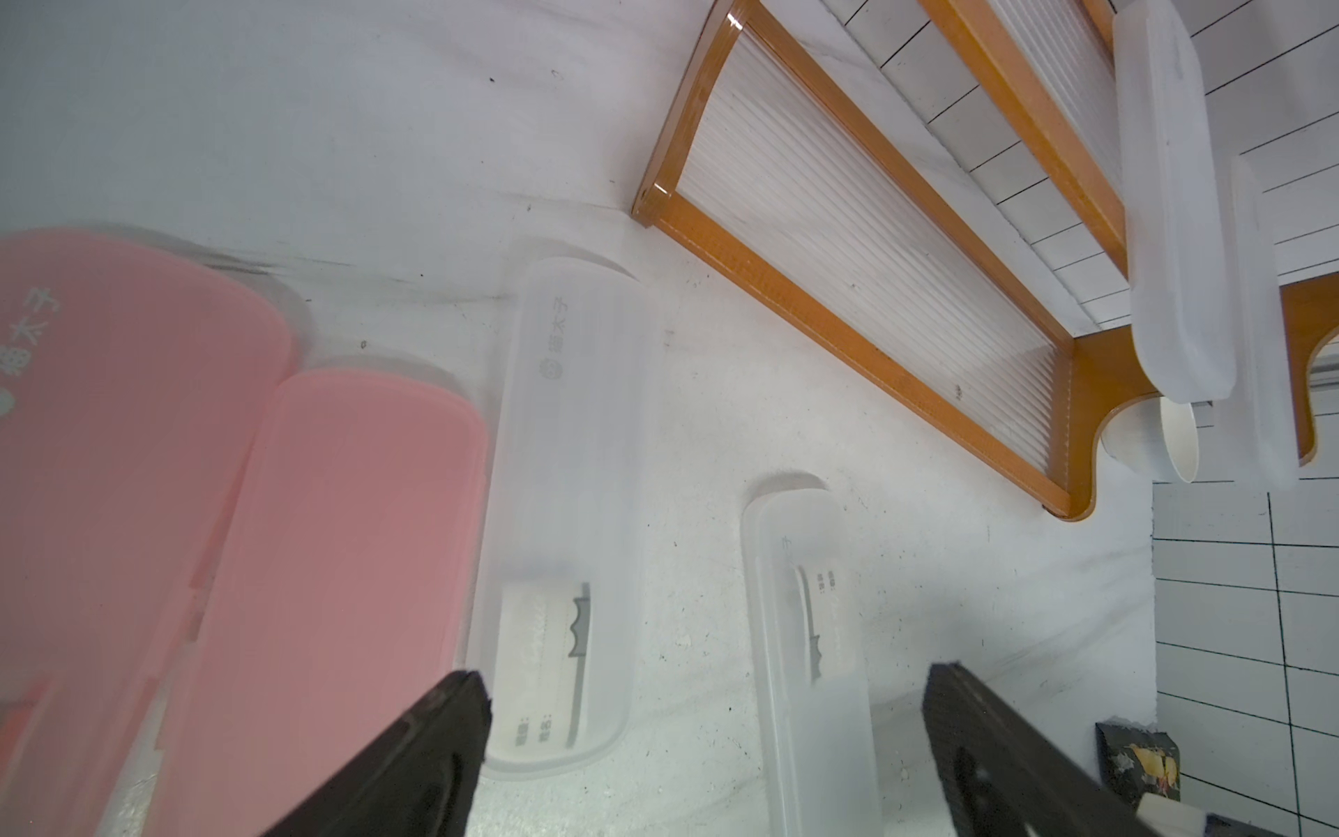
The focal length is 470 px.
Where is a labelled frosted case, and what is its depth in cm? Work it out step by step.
Pixel: (555, 620)
Endpoints: (487, 512), (639, 530)
Size in the image = √((639 − 487)² + (530 − 512)²) = 153 px
Actual size ≈ 7.5 cm
Distance from the camera = focal length × actual size ÷ size in the image = 470 × 7.5 ÷ 153 = 23.0 cm
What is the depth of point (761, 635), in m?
0.278
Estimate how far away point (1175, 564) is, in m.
0.622
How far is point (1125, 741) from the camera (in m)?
0.483
